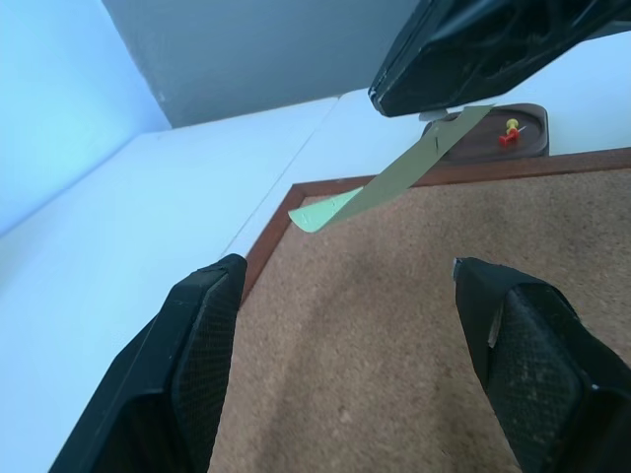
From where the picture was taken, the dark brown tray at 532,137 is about 0.263 meters away.
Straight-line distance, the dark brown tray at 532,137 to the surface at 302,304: 0.198 meters.
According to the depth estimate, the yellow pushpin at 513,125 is 0.279 meters from the camera.
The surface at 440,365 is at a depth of 0.152 meters.
